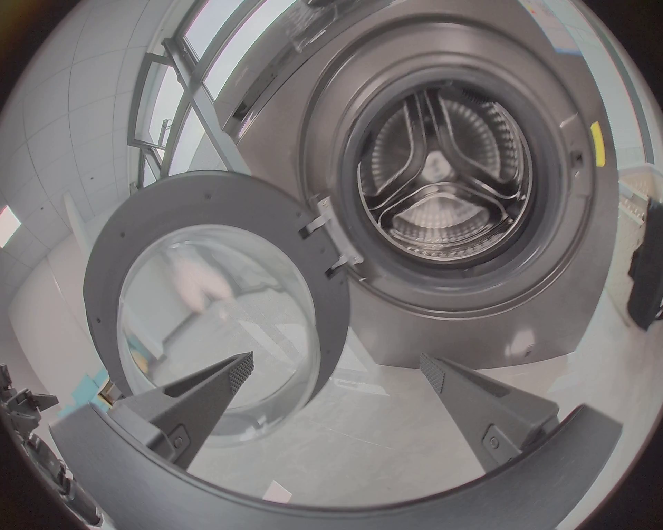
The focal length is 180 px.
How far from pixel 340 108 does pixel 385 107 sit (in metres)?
0.06

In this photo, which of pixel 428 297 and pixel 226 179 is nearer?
pixel 226 179

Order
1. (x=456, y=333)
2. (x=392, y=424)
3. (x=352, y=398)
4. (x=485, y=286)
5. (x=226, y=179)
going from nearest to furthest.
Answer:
(x=226, y=179) < (x=485, y=286) < (x=456, y=333) < (x=392, y=424) < (x=352, y=398)

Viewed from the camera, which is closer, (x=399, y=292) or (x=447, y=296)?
(x=447, y=296)

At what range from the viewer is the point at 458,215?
43.6 centimetres

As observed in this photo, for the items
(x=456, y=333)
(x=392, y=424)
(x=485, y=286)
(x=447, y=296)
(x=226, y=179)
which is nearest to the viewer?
(x=226, y=179)

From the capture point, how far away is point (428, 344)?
37.4 centimetres

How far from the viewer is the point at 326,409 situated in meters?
0.49

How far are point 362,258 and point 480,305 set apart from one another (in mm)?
237

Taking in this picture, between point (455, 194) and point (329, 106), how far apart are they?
41.0 cm

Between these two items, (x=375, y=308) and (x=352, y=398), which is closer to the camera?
(x=375, y=308)

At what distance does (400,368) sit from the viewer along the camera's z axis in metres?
0.50

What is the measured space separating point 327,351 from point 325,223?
21.7cm

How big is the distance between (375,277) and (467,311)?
18.8 cm

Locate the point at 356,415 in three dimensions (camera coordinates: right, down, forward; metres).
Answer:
(0.071, 0.443, 0.432)

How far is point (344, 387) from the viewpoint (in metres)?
0.54

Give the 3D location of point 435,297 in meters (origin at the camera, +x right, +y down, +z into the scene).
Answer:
(0.189, 0.060, 0.300)

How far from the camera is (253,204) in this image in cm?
22.7

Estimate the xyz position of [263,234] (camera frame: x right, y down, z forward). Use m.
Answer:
(-0.094, -0.043, 0.237)

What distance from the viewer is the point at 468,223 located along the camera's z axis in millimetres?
420

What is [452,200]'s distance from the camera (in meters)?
0.43

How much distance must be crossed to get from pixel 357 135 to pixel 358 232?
0.487 ft

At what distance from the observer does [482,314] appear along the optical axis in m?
0.27
